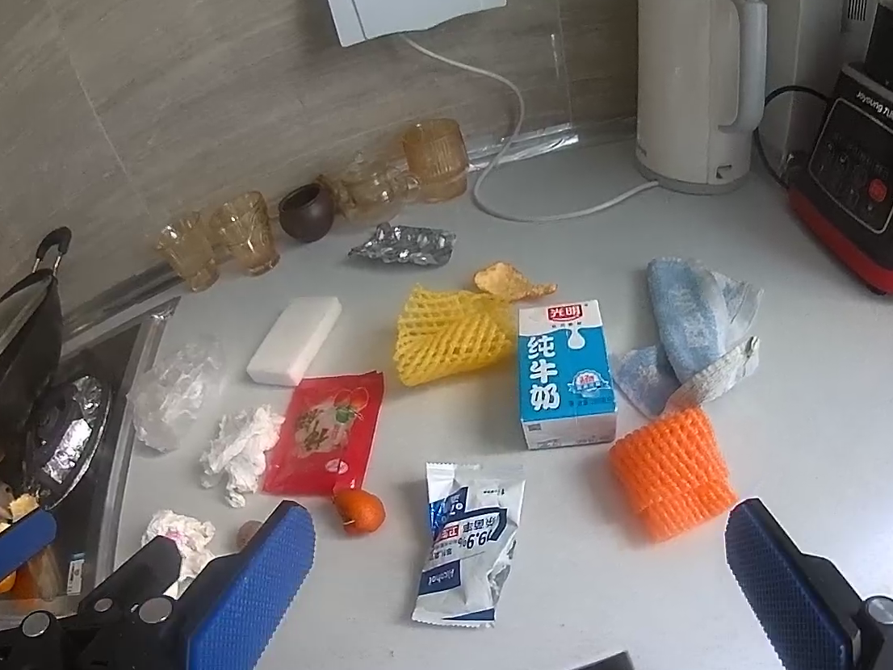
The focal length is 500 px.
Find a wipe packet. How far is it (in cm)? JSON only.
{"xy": [472, 498], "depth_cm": 31.5}
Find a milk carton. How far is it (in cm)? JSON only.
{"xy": [567, 392], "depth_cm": 33.2}
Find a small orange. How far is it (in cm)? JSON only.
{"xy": [360, 509], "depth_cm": 31.4}
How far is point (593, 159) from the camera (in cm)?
61.2
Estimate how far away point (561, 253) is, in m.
0.49
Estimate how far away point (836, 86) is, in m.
0.37
